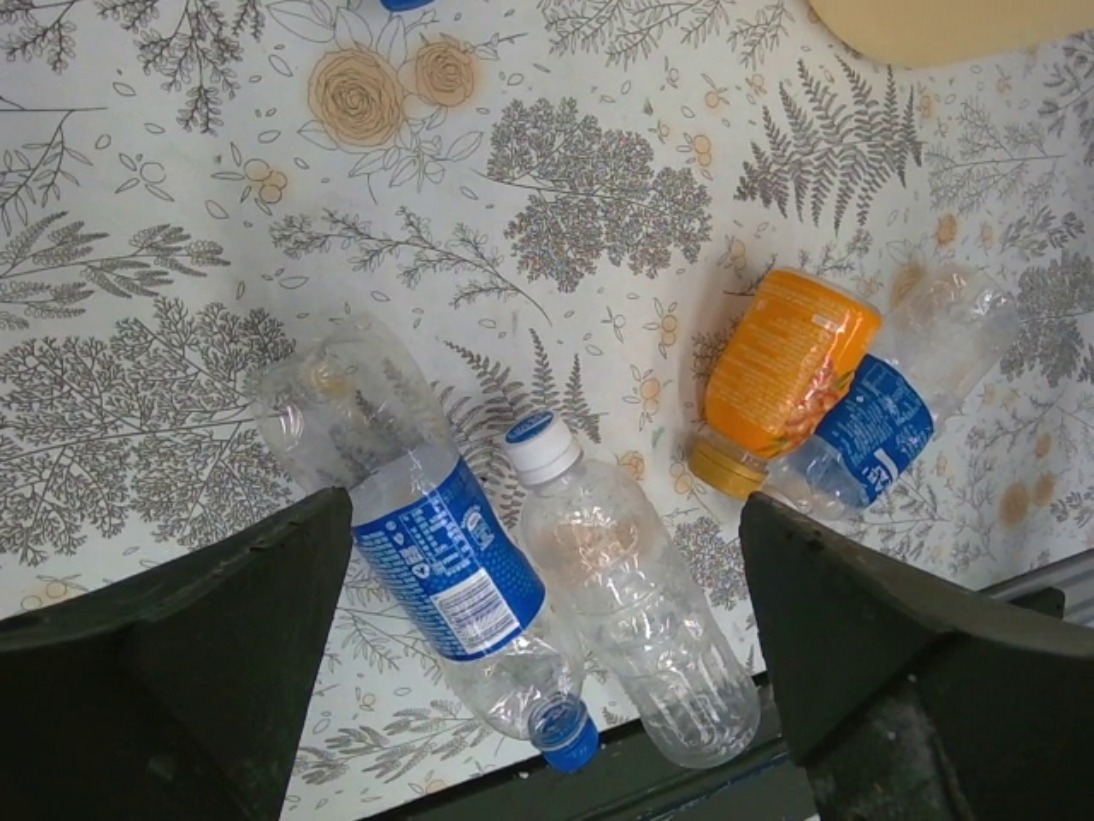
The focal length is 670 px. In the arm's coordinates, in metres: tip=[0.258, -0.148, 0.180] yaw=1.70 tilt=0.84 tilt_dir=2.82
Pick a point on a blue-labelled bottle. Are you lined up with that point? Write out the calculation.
Blue-labelled bottle: pixel (351, 418)
Where the gripper would land if it went straight down: (378, 412)
Error right in the image: about -0.011 m
Error up in the image: about -0.002 m
Image right, in the arm's axes = (cos(yaw), sin(yaw)) = (cos(1.70), sin(1.70)) = (-0.129, 0.992)
Image up, in the arm's axes = (-sin(yaw), cos(yaw)) = (-0.992, -0.129)
Move = error right * image right + error up * image up = -0.011 * (-0.129, 0.992) + (-0.002) * (-0.992, -0.129) = (0.003, -0.011) m
New position = tip + move = (0.258, -0.148) + (0.003, -0.011) = (0.261, -0.159) m
Distance to move = sqrt(0.003^2 + (-0.011)^2) = 0.011 m
Lined up (within 0.02 m)? 0.011 < 0.02, so yes
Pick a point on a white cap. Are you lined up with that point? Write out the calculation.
White cap: pixel (541, 445)
Where the gripper would land if it went straight down: (378, 412)
Error right in the image: about 0.060 m
Error up in the image: about -0.011 m
Image right, in the arm's axes = (cos(yaw), sin(yaw)) = (cos(1.70), sin(1.70)) = (-0.129, 0.992)
Image up, in the arm's axes = (-sin(yaw), cos(yaw)) = (-0.992, -0.129)
Move = error right * image right + error up * image up = 0.060 * (-0.129, 0.992) + (-0.011) * (-0.992, -0.129) = (0.003, 0.061) m
New position = tip + move = (0.258, -0.148) + (0.003, 0.061) = (0.261, -0.087) m
Distance to move = sqrt(0.003^2 + 0.061^2) = 0.061 m
Lined up (within 0.02 m)? 0.061 >= 0.02, so no
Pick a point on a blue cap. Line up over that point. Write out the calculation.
Blue cap: pixel (564, 731)
Where the gripper would land if it went straight down: (378, 412)
Error right in the image: about 0.075 m
Error up in the image: about -0.150 m
Image right, in the arm's axes = (cos(yaw), sin(yaw)) = (cos(1.70), sin(1.70)) = (-0.129, 0.992)
Image up, in the arm's axes = (-sin(yaw), cos(yaw)) = (-0.992, -0.129)
Move = error right * image right + error up * image up = 0.075 * (-0.129, 0.992) + (-0.150) * (-0.992, -0.129) = (0.139, 0.094) m
New position = tip + move = (0.258, -0.148) + (0.139, 0.094) = (0.397, -0.054) m
Distance to move = sqrt(0.139^2 + 0.094^2) = 0.168 m
Lined up before the move (within 0.02 m)? 0.168 >= 0.02, so no
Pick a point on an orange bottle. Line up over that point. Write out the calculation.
Orange bottle: pixel (804, 337)
Where the gripper would land if it went straight down: (378, 412)
Error right in the image: about 0.190 m
Error up in the image: about 0.037 m
Image right, in the arm's axes = (cos(yaw), sin(yaw)) = (cos(1.70), sin(1.70)) = (-0.129, 0.992)
Image up, in the arm's axes = (-sin(yaw), cos(yaw)) = (-0.992, -0.129)
Move = error right * image right + error up * image up = 0.190 * (-0.129, 0.992) + 0.037 * (-0.992, -0.129) = (-0.061, 0.184) m
New position = tip + move = (0.258, -0.148) + (-0.061, 0.184) = (0.197, 0.036) m
Distance to move = sqrt((-0.061)^2 + 0.184^2) = 0.194 m
Lined up before the move (within 0.02 m)? 0.194 >= 0.02, so no
